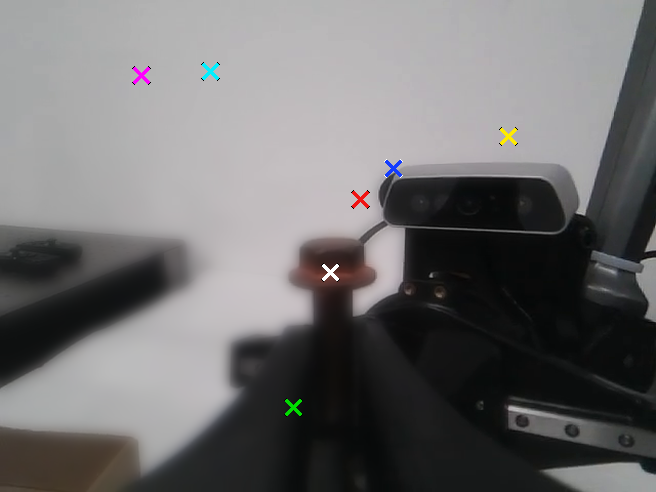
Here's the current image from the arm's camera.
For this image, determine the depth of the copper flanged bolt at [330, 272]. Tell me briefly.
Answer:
I'd say 4.7 inches.
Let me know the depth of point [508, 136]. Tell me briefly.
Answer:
28.9 inches or so.
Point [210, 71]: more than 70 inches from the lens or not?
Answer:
Nope
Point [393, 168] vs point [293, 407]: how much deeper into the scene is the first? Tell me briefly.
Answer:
Something like 27.9 inches.
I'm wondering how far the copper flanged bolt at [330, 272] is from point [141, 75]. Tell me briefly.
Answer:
Around 34.6 inches, point to point.
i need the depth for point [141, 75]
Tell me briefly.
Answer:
The camera is 35.0 inches from point [141, 75].
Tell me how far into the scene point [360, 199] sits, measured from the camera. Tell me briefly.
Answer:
It's roughly 32.2 inches from the lens.
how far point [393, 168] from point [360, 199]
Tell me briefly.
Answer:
Just about 2.9 inches.
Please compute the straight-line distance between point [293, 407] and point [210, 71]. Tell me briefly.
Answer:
Close to 33.1 inches.
